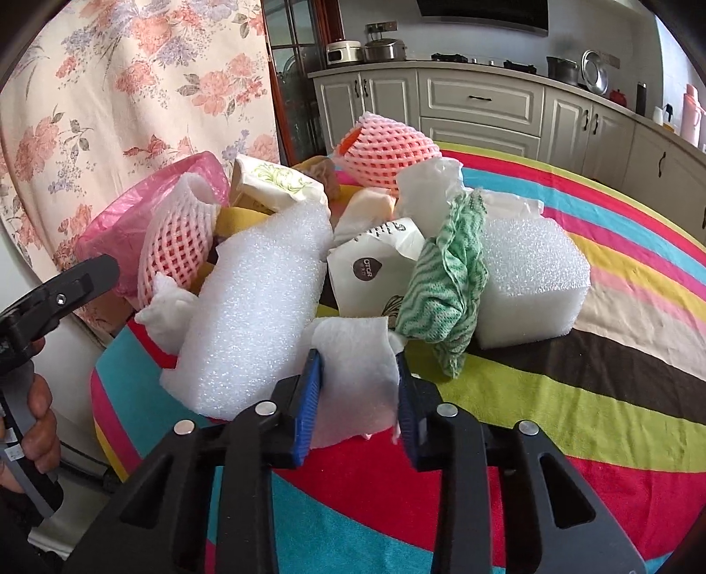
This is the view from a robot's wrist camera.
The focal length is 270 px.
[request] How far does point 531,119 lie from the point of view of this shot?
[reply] About 1026 mm.
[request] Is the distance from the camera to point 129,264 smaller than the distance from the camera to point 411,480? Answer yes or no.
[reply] No.
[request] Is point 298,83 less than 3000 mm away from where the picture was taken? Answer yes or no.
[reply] Yes.
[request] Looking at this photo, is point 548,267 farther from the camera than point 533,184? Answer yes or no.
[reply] No.
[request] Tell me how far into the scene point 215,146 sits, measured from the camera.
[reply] About 484 mm.
